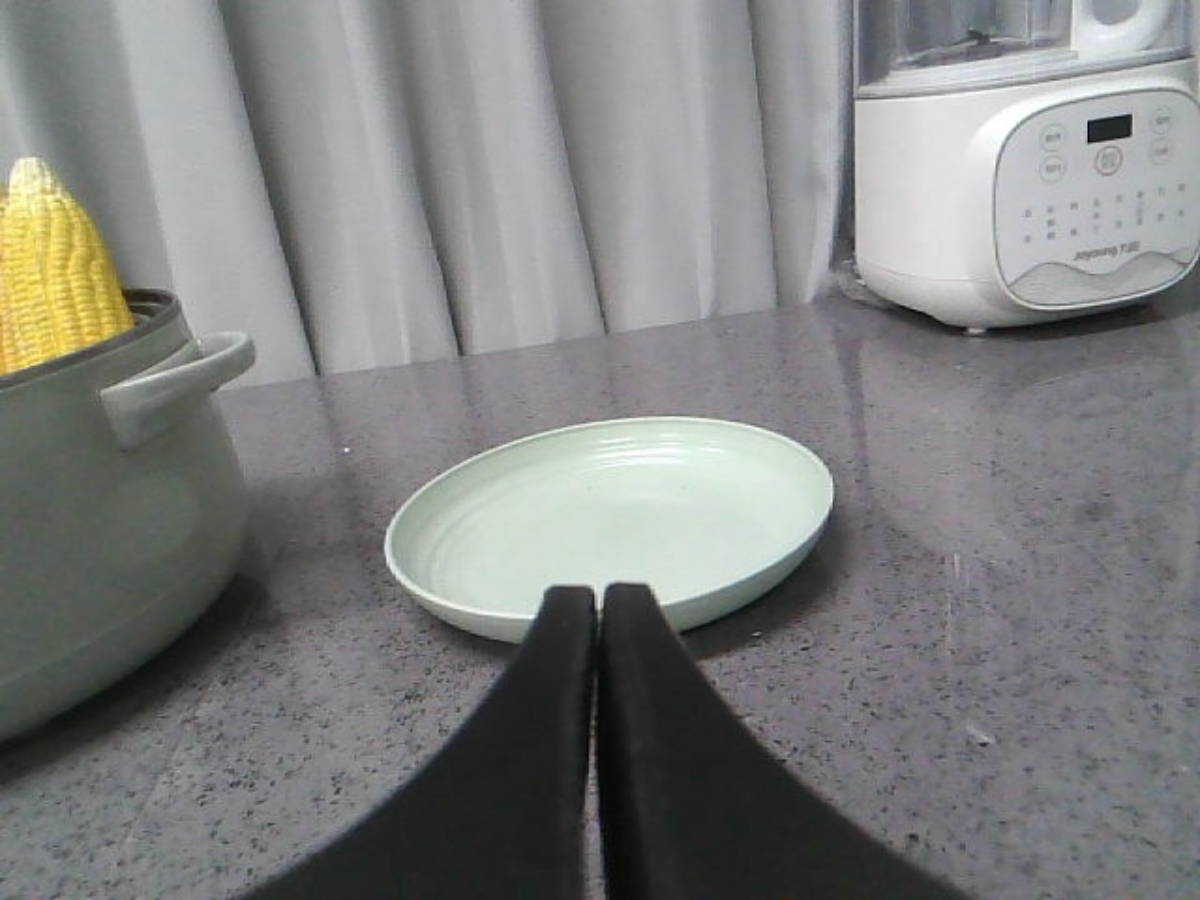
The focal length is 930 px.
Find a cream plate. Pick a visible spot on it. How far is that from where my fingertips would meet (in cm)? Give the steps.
Where the fingertips would meet: at (599, 653), depth ≈ 12.0 cm
Cream plate: at (702, 510), depth ≈ 44.3 cm
Forward = object depth − fingertip depth = 44.3 − 12.0 = 32.3 cm
Right of the fingertips ≈ 4.9 cm
Down from the fingertips ≈ 1.3 cm
Straight-line distance = √(forward² + right² + down²) = √(32.3² + 4.9² + 1.3²) = 32.7 cm
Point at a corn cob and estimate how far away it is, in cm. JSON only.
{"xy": [60, 289], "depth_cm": 41.4}
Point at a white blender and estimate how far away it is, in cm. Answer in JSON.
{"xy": [1026, 130], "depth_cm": 57.7}
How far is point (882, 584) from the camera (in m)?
0.37
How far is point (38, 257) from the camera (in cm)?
41.6
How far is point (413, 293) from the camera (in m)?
0.79
